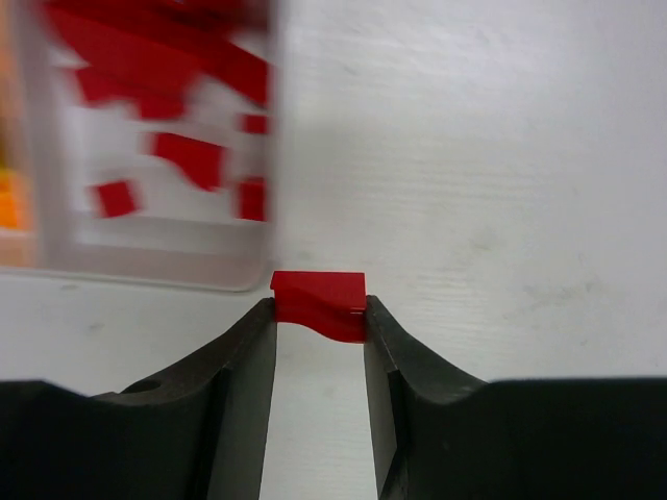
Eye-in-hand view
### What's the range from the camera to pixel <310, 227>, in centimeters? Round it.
21 cm

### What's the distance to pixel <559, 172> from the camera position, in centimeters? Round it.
20 cm

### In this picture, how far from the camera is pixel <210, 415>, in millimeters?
64 mm

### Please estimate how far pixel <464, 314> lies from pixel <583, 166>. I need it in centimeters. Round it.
9 cm

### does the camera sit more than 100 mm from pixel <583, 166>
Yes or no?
Yes

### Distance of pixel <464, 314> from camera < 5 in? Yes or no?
No

